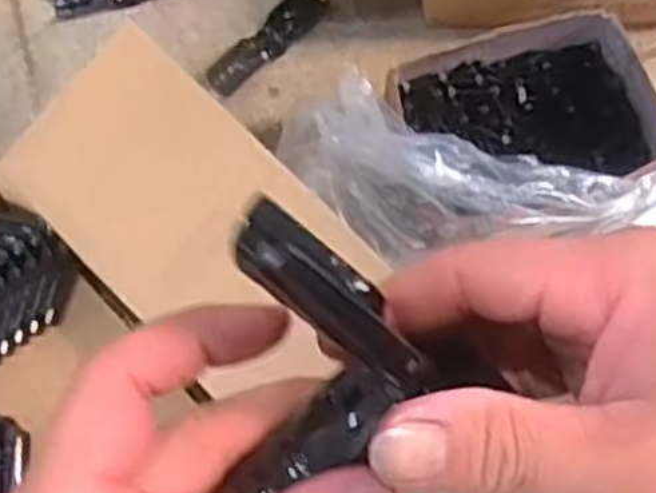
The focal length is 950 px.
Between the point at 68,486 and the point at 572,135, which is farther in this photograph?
the point at 572,135

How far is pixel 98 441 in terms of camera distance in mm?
227

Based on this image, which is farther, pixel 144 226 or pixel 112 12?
pixel 112 12

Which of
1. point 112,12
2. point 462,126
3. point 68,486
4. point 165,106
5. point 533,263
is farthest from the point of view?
point 112,12

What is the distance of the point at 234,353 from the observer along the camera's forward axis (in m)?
0.252

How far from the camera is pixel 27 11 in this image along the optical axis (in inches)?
33.48

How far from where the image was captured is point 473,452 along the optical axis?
22.6 centimetres

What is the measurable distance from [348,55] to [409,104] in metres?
0.108

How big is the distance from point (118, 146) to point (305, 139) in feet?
0.530

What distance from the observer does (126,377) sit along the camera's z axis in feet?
0.765

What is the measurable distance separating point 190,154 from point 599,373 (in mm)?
405

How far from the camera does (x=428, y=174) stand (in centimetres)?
64.1

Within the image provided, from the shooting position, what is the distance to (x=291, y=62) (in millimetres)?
826

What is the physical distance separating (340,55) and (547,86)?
18.0 centimetres

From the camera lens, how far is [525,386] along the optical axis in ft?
0.985

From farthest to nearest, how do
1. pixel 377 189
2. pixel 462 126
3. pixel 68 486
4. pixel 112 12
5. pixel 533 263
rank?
pixel 112 12 > pixel 462 126 > pixel 377 189 > pixel 533 263 > pixel 68 486

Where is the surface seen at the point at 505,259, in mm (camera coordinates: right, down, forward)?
(47, 4, 250)

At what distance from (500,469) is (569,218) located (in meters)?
0.450

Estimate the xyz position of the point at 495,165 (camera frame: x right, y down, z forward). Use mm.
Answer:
(116, -57, 657)

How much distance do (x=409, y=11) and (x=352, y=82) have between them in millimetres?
169

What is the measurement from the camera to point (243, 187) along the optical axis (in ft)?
1.956

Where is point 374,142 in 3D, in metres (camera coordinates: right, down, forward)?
(0.033, -0.073, 0.661)

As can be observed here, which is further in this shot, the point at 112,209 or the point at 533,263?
the point at 112,209
